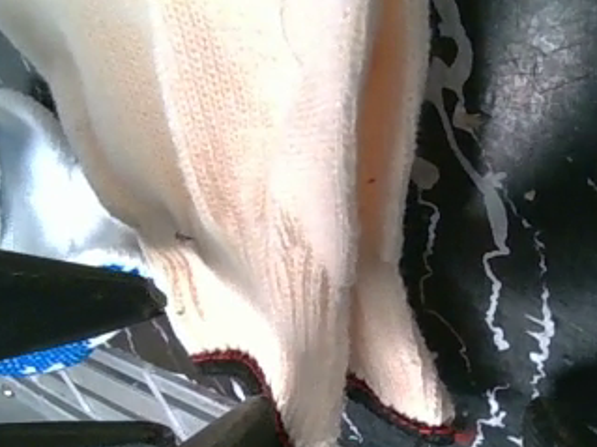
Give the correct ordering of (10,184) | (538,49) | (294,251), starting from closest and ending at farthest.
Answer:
(538,49) → (294,251) → (10,184)

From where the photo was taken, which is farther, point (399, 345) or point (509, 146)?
point (399, 345)

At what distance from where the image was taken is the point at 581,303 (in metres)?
0.12

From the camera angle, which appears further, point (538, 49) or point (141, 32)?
point (141, 32)

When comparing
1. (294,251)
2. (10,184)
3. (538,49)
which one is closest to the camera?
(538,49)

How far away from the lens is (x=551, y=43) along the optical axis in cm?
10.2

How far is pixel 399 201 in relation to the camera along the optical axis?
4.79 inches

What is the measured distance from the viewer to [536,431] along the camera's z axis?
128 mm

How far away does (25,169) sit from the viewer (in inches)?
8.88

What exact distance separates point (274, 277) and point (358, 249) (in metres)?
0.02

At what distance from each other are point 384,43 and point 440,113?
22 millimetres

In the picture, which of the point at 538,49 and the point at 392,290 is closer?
the point at 538,49

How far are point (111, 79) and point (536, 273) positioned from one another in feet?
0.29

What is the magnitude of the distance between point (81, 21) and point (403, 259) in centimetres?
7.5

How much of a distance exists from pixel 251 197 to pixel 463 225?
3.8 centimetres

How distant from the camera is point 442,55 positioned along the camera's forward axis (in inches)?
4.59

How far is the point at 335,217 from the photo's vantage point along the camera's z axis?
0.12 m

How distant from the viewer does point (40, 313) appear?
165 millimetres

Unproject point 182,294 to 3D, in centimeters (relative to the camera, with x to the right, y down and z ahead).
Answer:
(-2.8, 1.8, 18.4)

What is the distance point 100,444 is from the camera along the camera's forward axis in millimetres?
140

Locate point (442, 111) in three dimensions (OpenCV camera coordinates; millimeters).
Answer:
(24, -18, 122)

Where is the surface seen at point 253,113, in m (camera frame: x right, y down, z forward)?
(-0.007, -0.018, 0.127)

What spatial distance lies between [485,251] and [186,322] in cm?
8.7
